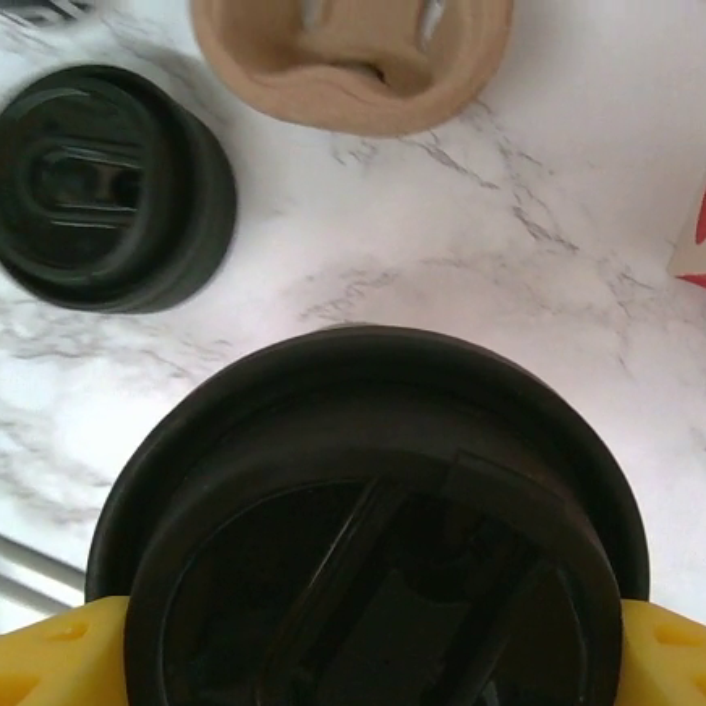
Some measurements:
how about the black lid at (109,193), up or down from the gripper axis in the gripper cam?
=> Up.
Going 0.1 m along the direction the fingers point: short of the black lid at (109,193) still? Yes or no?
=> Yes.
How far does the black lid at (109,193) sit to either side of the jaws?
=> Left by 0.091 m.
